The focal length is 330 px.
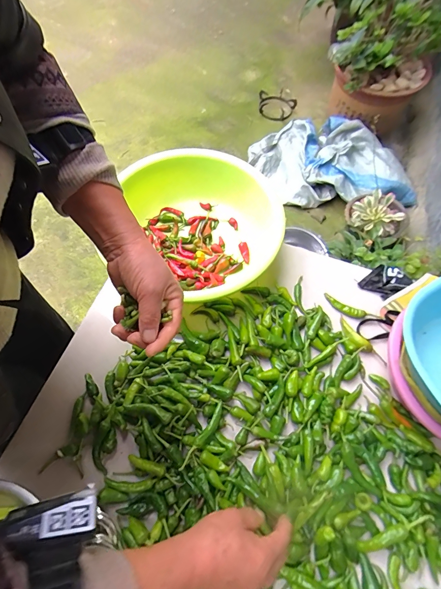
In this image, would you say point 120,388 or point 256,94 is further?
point 256,94

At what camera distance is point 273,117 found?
205.5 cm

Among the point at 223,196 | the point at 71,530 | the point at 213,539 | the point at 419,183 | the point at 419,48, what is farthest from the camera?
the point at 419,48

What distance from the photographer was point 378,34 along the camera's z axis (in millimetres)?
1606

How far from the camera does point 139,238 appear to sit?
35.7cm

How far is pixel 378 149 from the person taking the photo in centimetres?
167.0

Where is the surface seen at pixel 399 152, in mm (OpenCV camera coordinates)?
(1086, -861, 1988)

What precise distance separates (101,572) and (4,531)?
0.08m

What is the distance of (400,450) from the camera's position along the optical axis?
521mm

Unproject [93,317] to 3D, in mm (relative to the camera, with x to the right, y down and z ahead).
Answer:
(-247, 44, 639)

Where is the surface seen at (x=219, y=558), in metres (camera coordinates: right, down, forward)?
(-0.001, 0.246, 0.306)

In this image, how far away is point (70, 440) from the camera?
20.67 inches

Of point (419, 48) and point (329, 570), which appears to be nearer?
point (329, 570)

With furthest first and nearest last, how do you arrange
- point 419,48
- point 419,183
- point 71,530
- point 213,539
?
point 419,48 → point 419,183 → point 213,539 → point 71,530

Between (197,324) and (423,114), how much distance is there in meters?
2.02

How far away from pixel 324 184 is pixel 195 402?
1.42 metres

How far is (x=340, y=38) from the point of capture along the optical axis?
1659 millimetres

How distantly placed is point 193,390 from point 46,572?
0.32 metres

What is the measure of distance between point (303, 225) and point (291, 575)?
150.3cm

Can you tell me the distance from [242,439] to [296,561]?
0.17 meters

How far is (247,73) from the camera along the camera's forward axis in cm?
229.3

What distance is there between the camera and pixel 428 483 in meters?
0.50
